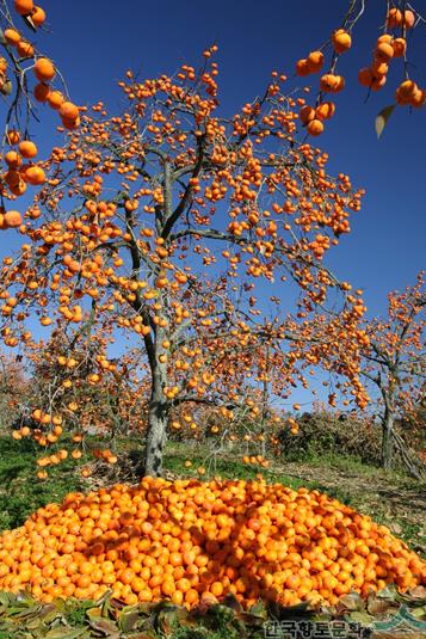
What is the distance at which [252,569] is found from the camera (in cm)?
450

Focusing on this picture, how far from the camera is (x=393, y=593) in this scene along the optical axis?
14.6 ft

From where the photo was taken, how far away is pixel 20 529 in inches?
219

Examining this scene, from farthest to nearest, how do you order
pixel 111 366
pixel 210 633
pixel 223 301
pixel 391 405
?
pixel 391 405 > pixel 223 301 > pixel 111 366 > pixel 210 633

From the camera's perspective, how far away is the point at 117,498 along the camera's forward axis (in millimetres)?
5735

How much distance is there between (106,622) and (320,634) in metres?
1.60

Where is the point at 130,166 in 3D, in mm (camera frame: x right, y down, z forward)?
(-1125, -2088, 6852)

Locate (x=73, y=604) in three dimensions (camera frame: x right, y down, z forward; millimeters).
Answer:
(-1150, 2343, 4232)

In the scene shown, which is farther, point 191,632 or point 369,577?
point 369,577

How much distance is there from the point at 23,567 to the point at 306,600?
2561 millimetres

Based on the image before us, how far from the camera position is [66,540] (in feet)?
16.7

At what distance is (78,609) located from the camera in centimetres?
419

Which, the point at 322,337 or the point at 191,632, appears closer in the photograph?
the point at 191,632

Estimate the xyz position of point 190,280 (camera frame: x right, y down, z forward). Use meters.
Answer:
(-0.39, -0.69, 8.73)

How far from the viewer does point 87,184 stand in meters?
5.88

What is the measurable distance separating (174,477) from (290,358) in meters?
3.28

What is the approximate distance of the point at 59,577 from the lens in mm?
4613

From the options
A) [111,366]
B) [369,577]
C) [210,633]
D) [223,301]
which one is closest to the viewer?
[210,633]

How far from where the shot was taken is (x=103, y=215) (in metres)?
5.48

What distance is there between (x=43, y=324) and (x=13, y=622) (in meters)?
2.51

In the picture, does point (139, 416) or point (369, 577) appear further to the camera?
point (139, 416)

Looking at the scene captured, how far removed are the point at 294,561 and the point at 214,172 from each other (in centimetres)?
563

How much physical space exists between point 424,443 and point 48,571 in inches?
641
